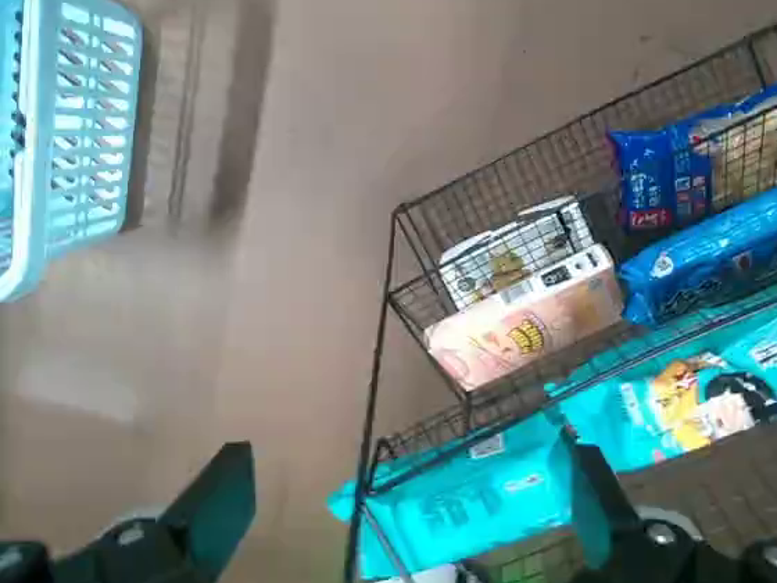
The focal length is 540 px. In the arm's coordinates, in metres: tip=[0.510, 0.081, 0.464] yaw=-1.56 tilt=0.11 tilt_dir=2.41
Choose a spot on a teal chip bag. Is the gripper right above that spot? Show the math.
Teal chip bag: pixel (774, 365)
Where the gripper would land: (470, 228)
Error right in the picture ≈ 0.138 m
Error up in the picture ≈ -0.002 m
Picture right, in the arm's axes = (cos(yaw), sin(yaw)) = (cos(-1.56), sin(-1.56)) = (0.011, -1.000)
Picture up, in the arm's axes = (-sin(yaw), cos(yaw)) = (1.000, 0.011)
Move = error right × picture right + error up × picture up = 0.138 × (0.011, -1.000) + (-0.002) × (1.000, 0.011) = (0.000, -0.138) m
Goal = tip + move = (0.510, 0.081) + (0.000, -0.138) = (0.510, -0.057) m
Distance to move = √(0.000² + (-0.138)²) = 0.138 m
Lined up (within 0.02 m)? 0.138 ≥ 0.02, so no
